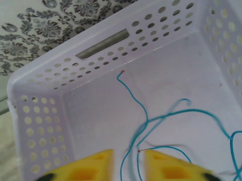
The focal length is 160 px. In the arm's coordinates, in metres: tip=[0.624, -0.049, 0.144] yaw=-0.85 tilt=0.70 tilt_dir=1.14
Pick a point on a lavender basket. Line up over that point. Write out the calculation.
Lavender basket: at (40, 132)
Spot straight below the gripper: (158, 140)
Offset right in the picture ≈ -0.145 m
Offset up in the picture ≈ 0.010 m
Picture right, in the arm's axes = (cos(yaw), sin(yaw)) = (cos(-0.85), sin(-0.85)) = (0.660, -0.751)
Picture up, in the arm's axes = (-sin(yaw), cos(yaw)) = (0.751, 0.660)
Move = offset right × picture right + offset up × picture up = -0.145 × (0.660, -0.751) + 0.010 × (0.751, 0.660) = (-0.088, 0.115) m
Target = tip + move = (0.624, -0.049) + (-0.088, 0.115) = (0.536, 0.066) m
Length of the move = √((-0.088)² + 0.115²) = 0.145 m
Lined up before moving (within 0.02 m)? 0.145 ≥ 0.02, so no
